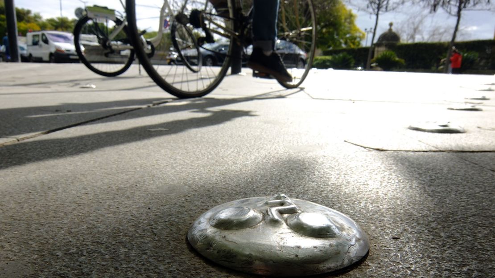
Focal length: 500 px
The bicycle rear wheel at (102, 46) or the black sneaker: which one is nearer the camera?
That's the black sneaker.

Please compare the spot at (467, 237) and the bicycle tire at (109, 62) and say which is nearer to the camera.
The spot at (467, 237) is closest.

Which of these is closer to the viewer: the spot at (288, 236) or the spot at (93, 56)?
The spot at (288, 236), it seems.

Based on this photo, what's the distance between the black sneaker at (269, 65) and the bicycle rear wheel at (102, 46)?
I'd say 1.58 m.

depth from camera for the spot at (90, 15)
I'd say 4.13 m.

